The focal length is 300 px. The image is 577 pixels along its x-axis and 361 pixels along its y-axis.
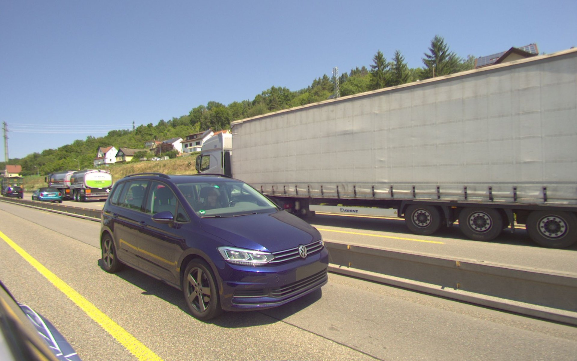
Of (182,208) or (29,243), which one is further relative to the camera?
(29,243)

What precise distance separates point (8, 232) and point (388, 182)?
1233 centimetres

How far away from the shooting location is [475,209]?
726cm

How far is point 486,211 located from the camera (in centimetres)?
712

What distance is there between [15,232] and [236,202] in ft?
29.4

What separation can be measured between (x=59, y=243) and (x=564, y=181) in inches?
461

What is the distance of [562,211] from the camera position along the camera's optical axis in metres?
6.22

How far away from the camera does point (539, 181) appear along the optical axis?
6319 mm

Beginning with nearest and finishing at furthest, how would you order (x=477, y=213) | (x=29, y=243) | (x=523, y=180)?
1. (x=523, y=180)
2. (x=477, y=213)
3. (x=29, y=243)

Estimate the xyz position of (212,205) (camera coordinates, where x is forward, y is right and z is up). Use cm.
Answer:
(495, -118, -41)

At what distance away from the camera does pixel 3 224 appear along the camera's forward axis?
12119mm

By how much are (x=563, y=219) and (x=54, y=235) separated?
42.9 ft

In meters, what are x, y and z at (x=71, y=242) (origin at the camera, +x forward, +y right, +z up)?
(7.91, -5.60, -1.62)

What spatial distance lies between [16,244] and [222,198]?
6.45 metres

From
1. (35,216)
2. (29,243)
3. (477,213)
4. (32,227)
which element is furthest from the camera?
(35,216)

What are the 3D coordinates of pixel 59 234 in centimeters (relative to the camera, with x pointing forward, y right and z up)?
(927, -694, -165)

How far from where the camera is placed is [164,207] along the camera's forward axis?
4.32 metres

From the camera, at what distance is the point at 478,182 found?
7.03 meters

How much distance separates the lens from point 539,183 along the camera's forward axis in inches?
251

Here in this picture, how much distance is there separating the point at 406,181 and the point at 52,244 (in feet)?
30.9

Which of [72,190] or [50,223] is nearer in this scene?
[50,223]

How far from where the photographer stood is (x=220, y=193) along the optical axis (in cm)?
541
